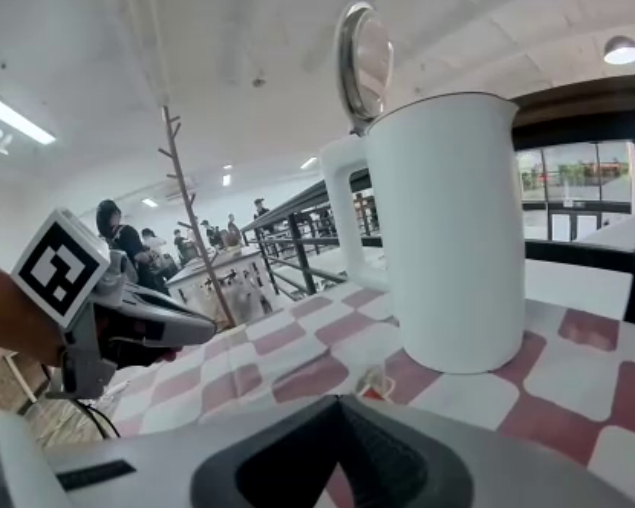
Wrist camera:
- Say the depth of the surface at (305, 84). Use centimeters.
- 371.5 cm
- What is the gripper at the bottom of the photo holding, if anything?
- Nothing that can be seen
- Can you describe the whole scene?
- A white kettle with its lid open stands on a table with a checkered cloth, and a small item lies on the cloth near it. A second gripper device with a hand behind it comes in from the left. Behind the table is a bright indoor space with a dark railing, a wooden stand and several people.
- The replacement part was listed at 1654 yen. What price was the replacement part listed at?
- 1654 yen
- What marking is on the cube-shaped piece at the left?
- It has a black-and-white square marker pattern, like a blocky printed code.
- Give me the range from the camera to the kettle at (444, 228). Use centimeters.
- 16.1 cm
- Determine the distance from the surface at (293, 107) to the kettle at (444, 228). Use centimeters.
- 449.2 cm
- Which has the larger depth value, the surface at (545, 352) or the surface at (207, 268)?
- the surface at (207, 268)
